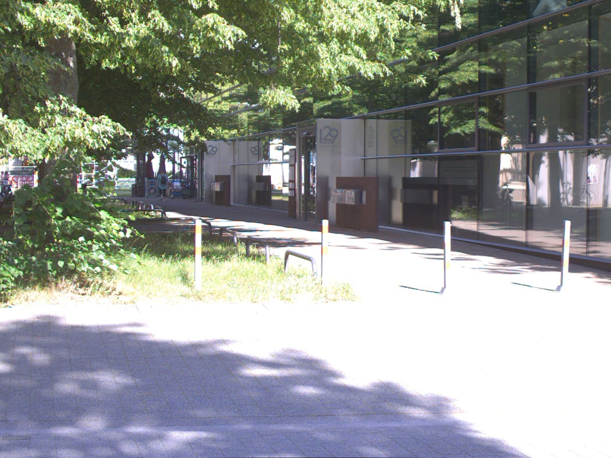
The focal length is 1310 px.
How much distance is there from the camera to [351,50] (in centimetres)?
1675

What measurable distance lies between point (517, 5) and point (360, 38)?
23388mm

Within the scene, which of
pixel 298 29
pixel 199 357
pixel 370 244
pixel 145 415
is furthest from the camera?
pixel 370 244

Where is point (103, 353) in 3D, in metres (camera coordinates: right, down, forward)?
(-1.79, 1.10, 11.57)

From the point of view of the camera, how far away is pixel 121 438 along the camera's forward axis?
8.47 meters

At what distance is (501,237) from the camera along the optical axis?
27.4 m

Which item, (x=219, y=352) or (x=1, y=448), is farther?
(x=219, y=352)

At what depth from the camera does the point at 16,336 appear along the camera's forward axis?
1242cm

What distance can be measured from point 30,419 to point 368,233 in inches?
786

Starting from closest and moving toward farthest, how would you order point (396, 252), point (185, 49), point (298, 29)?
1. point (185, 49)
2. point (298, 29)
3. point (396, 252)

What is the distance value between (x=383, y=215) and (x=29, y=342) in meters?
17.6

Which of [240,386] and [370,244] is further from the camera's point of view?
[370,244]

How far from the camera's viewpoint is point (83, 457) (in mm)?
7711

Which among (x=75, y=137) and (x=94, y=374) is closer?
(x=94, y=374)

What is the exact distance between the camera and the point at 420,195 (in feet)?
110

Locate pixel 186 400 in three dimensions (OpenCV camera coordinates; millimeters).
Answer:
(-870, 1251, 9575)

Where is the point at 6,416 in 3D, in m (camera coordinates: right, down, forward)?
(-2.05, 1.28, 8.98)

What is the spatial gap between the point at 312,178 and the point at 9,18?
23.6m

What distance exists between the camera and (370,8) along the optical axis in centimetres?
1696

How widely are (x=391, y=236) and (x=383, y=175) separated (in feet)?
19.6

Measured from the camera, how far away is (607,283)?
17.8 meters

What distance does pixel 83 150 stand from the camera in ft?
41.8

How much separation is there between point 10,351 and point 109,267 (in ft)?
10.6
